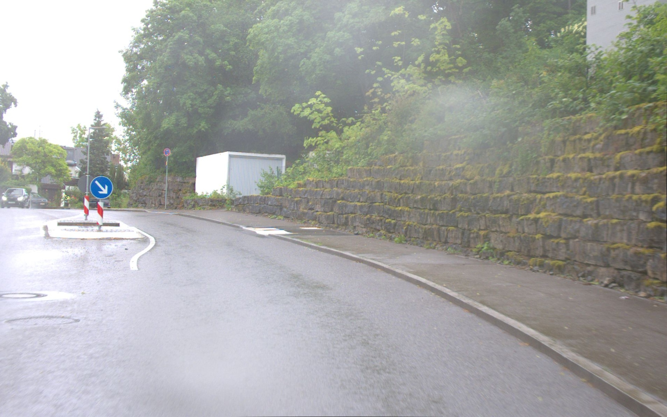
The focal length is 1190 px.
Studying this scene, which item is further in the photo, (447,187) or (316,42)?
(316,42)

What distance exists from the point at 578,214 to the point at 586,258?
1.08 metres

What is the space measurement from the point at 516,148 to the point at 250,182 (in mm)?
34390

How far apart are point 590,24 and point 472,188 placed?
61.2ft

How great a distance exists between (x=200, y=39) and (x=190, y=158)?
6.38 metres

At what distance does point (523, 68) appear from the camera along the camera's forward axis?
150ft

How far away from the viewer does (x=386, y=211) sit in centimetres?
3332

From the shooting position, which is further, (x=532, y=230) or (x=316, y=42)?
(x=316, y=42)

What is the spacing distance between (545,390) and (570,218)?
36.3 feet

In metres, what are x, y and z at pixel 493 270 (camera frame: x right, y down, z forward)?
(2.88, 1.16, 21.09)

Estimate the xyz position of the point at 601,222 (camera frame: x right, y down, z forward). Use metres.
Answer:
(4.14, 0.27, 18.28)

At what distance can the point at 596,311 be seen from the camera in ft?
46.6

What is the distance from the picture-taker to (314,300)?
16.3 m

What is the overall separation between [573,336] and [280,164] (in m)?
47.7

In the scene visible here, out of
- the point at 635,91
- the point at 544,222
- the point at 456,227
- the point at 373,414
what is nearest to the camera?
the point at 373,414

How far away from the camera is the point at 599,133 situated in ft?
66.5

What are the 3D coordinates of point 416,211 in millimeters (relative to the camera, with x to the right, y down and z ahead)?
(2167, 181, 30342)

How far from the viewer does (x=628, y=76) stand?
20.3 metres

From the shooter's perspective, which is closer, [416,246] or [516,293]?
[516,293]

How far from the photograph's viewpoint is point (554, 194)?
21.5 m

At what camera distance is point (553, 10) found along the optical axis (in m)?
50.2

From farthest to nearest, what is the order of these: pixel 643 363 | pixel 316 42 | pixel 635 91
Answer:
pixel 316 42 > pixel 635 91 > pixel 643 363

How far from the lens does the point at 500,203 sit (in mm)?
24184
